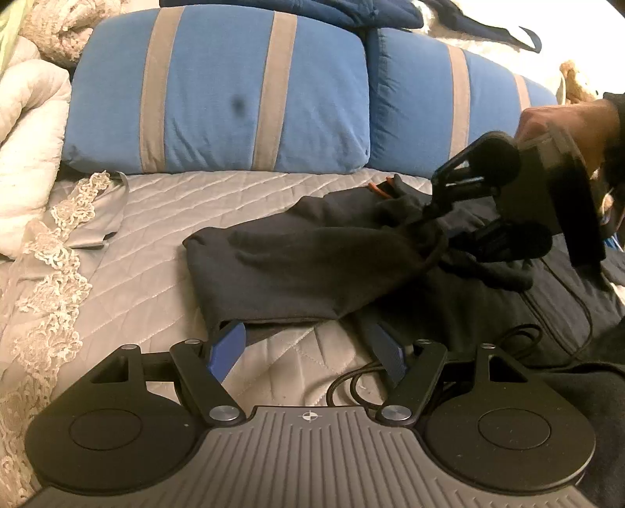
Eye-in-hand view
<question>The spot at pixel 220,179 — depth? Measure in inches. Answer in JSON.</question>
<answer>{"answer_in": 17.9}</answer>
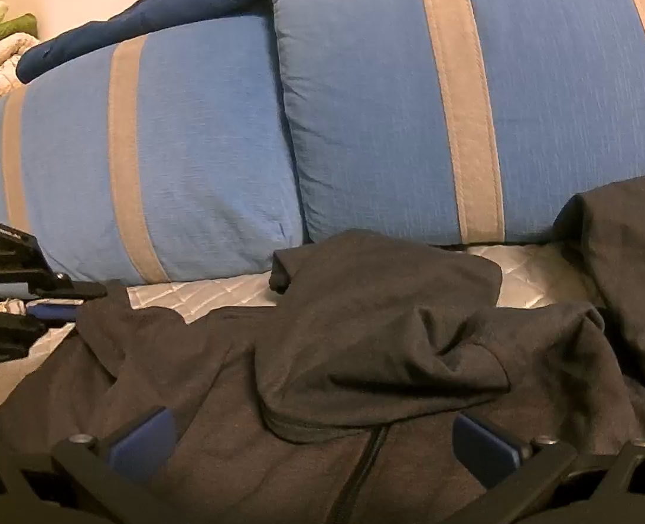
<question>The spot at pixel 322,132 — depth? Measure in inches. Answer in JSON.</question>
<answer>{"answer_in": 15.7}</answer>
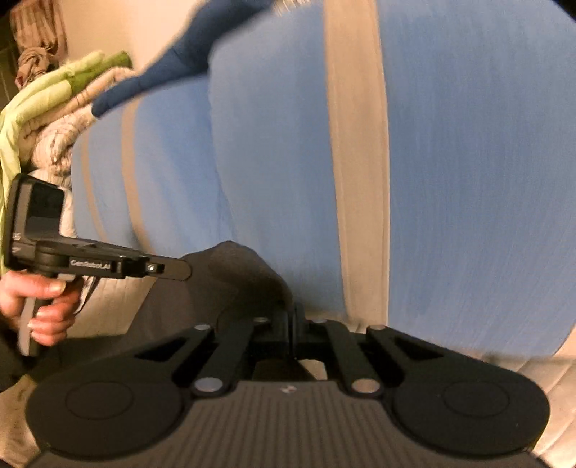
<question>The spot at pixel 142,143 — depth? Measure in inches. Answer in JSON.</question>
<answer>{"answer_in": 13.2}</answer>
